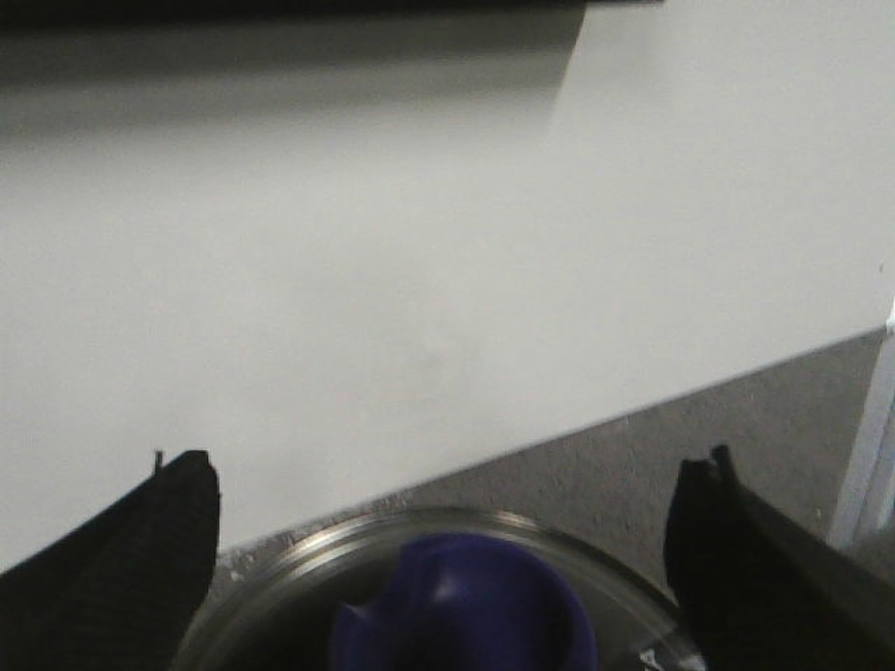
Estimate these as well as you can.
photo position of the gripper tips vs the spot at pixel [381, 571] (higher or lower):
higher
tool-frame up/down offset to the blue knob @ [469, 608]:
60 mm down
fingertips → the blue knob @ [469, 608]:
71 mm
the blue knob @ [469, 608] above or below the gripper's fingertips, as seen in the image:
below
